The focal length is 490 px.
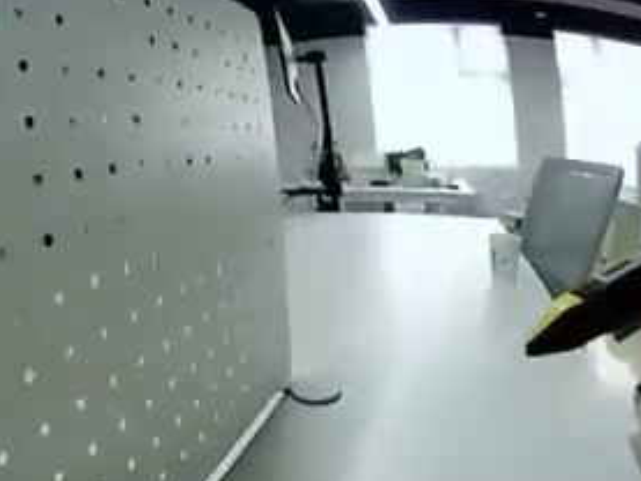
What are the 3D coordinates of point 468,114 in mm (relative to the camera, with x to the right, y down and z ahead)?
(1690, -1458, 5208)

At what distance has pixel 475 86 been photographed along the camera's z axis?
16.963 ft

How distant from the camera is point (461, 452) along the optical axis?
1.208 ft

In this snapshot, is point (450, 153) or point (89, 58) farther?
point (450, 153)

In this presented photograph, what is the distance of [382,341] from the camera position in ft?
2.010

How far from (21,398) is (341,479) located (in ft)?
0.818

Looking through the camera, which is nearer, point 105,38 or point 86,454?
point 86,454

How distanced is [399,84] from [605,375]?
5191mm

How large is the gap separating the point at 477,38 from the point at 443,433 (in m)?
5.658

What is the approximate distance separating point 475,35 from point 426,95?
1009mm

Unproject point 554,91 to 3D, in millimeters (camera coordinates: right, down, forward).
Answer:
(2796, -1877, 5119)

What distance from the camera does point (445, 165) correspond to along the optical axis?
5.302m

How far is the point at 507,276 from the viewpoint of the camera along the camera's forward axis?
92.7 cm

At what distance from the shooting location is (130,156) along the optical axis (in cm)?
24.2

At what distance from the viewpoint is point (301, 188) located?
2176 mm

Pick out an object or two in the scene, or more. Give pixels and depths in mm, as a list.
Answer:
- white table (459, 459): 358 mm
- chair (570, 220): 1123 mm

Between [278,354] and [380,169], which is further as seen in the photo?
[380,169]

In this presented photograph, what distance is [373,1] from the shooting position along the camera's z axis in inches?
172.61
